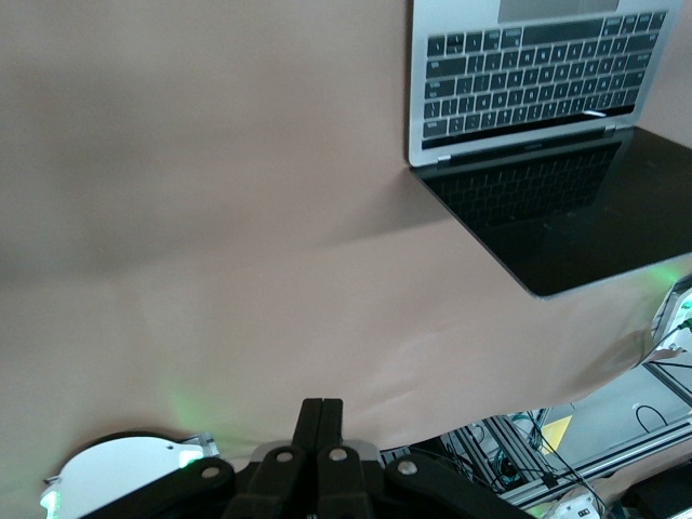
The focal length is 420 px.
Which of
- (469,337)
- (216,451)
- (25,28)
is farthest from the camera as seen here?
(469,337)

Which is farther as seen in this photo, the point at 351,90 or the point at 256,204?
the point at 256,204

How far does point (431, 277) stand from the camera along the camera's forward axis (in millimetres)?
534

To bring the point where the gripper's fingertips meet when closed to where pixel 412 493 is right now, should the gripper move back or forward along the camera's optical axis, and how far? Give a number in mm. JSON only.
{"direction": "back", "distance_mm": 64}

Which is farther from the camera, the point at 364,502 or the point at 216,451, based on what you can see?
the point at 216,451

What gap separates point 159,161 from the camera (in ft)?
1.13

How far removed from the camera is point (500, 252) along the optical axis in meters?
0.32

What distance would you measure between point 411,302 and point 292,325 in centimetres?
15.8

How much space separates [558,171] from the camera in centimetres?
42.0

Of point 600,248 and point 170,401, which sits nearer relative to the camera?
point 600,248

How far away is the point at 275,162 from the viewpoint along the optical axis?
379 millimetres

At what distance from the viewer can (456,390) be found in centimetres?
71.3

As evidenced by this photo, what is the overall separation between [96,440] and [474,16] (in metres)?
0.61

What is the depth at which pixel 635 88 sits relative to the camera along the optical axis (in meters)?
0.47

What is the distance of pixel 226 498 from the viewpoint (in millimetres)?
106

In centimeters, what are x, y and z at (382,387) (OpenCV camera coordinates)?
(5.0, 18.7, 63.3)

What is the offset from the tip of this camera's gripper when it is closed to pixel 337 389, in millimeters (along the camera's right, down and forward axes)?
(-6, 117, 433)

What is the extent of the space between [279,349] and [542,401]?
61.5 centimetres

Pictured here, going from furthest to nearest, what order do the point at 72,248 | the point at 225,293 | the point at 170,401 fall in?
1. the point at 170,401
2. the point at 225,293
3. the point at 72,248

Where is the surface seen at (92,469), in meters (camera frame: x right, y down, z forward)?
(-0.299, 0.240, 0.484)

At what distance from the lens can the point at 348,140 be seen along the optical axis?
0.39 m

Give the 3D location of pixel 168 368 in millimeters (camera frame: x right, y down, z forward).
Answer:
(-205, 117, 471)

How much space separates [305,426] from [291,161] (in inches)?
11.38

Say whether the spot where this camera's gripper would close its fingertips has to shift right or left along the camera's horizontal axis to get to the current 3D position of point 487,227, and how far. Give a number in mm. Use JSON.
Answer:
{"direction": "right", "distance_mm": 126}

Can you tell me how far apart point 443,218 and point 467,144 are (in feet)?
0.30

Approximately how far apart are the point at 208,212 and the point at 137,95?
0.362ft

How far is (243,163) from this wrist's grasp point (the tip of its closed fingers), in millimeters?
267
